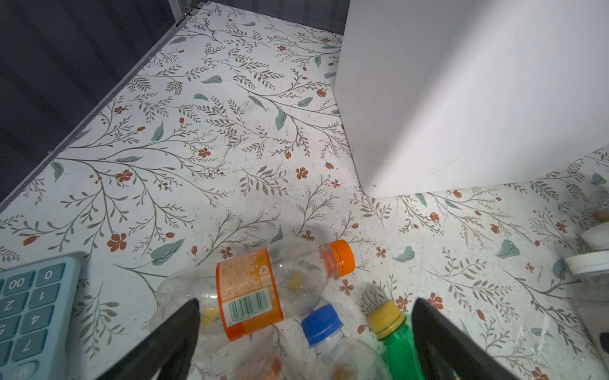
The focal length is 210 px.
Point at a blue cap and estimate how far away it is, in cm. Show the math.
Pixel: (322, 323)
Opposite edges: (304, 334), (337, 314)
Apparent size = sqrt((337 - 304)^2 + (334 - 314)^2) = 39 px
Physical size ≈ 2.9 cm
Distance from the camera = focal length * physical size / apparent size = 210 * 2.9 / 39 = 15.6 cm
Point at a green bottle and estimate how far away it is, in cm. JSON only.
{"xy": [388, 323], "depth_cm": 18.4}
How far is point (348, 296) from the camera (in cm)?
21.6
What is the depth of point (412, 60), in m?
0.156
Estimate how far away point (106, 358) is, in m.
0.176
